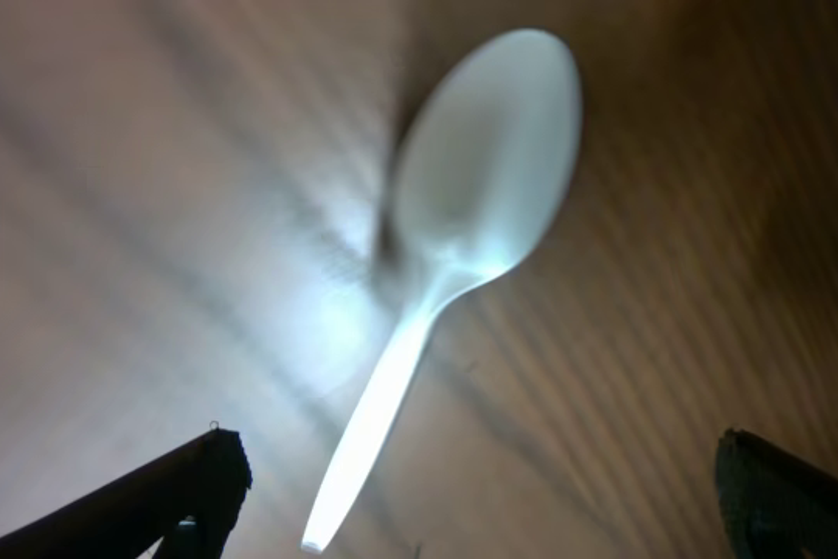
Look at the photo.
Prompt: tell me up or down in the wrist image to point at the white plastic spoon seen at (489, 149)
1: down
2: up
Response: 2: up

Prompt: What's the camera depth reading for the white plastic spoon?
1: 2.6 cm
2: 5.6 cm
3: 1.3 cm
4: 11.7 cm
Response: 4: 11.7 cm

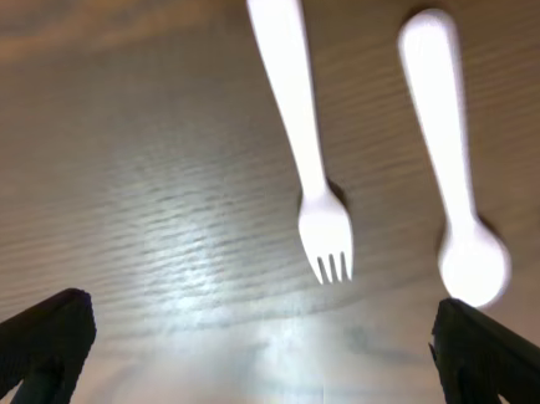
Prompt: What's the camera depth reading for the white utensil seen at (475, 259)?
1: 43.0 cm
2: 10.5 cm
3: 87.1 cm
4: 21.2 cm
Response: 4: 21.2 cm

